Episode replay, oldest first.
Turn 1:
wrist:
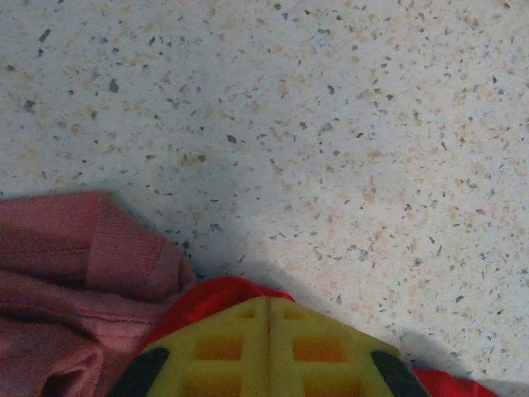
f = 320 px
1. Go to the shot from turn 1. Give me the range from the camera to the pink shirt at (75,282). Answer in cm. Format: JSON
{"answer_cm": 10.5}
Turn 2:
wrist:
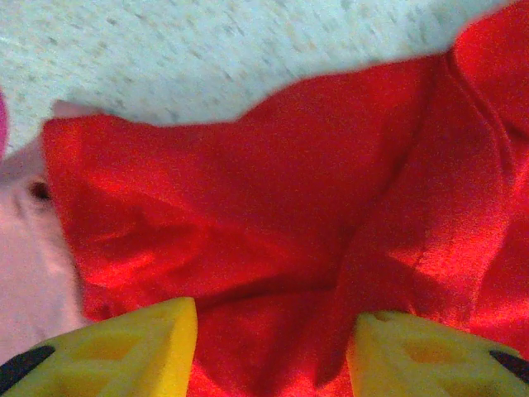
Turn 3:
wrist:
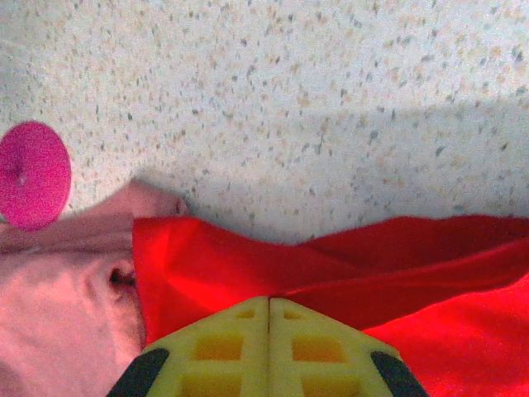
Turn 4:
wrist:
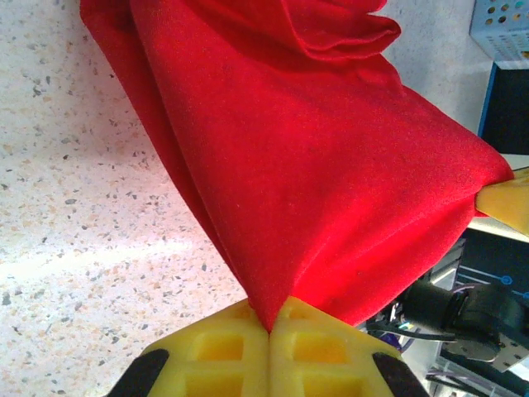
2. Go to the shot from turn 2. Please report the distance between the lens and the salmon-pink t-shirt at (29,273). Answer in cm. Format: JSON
{"answer_cm": 17.1}
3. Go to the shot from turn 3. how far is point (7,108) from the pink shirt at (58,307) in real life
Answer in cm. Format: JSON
{"answer_cm": 15.0}
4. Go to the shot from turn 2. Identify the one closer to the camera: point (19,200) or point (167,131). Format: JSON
{"answer": "point (167,131)"}
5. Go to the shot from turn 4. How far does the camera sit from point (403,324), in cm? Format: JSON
{"answer_cm": 44.5}
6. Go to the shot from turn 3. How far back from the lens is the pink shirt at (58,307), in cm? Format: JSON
{"answer_cm": 17.8}
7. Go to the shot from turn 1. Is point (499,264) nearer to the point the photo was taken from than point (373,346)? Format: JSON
{"answer": false}
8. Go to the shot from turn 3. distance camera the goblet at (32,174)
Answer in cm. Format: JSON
{"answer_cm": 21.4}
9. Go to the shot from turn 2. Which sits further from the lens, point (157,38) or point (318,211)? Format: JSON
{"answer": "point (157,38)"}
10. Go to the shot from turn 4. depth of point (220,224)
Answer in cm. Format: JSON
{"answer_cm": 9.6}
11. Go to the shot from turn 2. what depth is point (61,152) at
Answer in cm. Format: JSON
{"answer_cm": 13.9}
